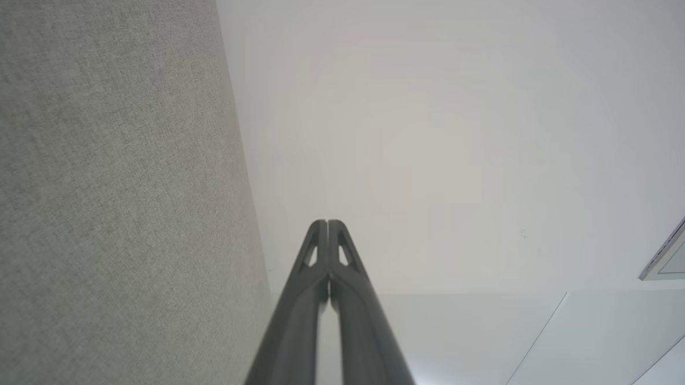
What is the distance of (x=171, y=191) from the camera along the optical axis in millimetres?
204

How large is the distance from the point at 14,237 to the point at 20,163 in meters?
0.031

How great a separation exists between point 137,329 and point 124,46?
0.580 ft

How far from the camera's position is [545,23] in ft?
1.296

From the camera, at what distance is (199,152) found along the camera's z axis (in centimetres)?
24.0

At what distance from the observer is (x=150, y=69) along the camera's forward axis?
0.595 feet

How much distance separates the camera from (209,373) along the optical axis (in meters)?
0.261

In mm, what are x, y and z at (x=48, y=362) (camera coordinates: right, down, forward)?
(-138, 80, 123)

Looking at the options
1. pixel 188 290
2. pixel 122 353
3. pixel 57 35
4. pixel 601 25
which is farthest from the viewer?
pixel 601 25

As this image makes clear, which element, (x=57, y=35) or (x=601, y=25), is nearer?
(x=57, y=35)

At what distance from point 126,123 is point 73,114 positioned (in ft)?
0.105

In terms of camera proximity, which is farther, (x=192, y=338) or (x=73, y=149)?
(x=192, y=338)

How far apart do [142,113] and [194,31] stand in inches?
4.15

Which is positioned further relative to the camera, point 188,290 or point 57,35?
point 188,290

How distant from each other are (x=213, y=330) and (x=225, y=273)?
0.053 meters

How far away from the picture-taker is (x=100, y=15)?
141mm

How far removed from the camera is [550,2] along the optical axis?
37.9cm

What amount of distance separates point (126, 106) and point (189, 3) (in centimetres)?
12.8

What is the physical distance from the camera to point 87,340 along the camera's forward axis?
143 millimetres

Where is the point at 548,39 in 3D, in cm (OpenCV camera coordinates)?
(30.3, -22.5, 40.7)

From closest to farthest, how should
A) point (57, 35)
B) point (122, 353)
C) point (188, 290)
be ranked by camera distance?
point (57, 35), point (122, 353), point (188, 290)

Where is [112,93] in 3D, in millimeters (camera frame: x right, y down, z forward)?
(-132, -57, 153)

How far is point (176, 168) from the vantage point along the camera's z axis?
21.0cm
